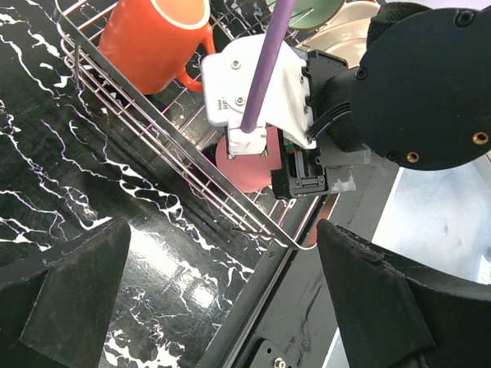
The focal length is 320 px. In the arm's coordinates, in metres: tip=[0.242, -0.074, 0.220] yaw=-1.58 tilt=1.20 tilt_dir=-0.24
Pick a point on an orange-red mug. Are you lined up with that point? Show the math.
Orange-red mug: pixel (157, 26)
Spot straight below the gripper: (120, 250)
Gap right in the image: about -0.018 m (measured parallel to the ground, though from here the point appears right of the landing spot)
Gap up in the image: about 0.170 m
Image right, in the arm's axes = (cos(yaw), sin(yaw)) = (cos(-1.58), sin(-1.58)) = (-0.009, -1.000)
Image up, in the arm's axes = (-sin(yaw), cos(yaw)) = (1.000, -0.009)
Move = gap right * image right + gap up * image up = -0.018 * (-0.009, -1.000) + 0.170 * (1.000, -0.009) = (0.170, 0.016) m
New position = tip + move = (0.242, -0.074) + (0.170, 0.016) = (0.412, -0.058) m
Length of the move = sqrt(0.170^2 + 0.016^2) = 0.171 m
Lined up (within 0.02 m)? 0.171 >= 0.02, so no
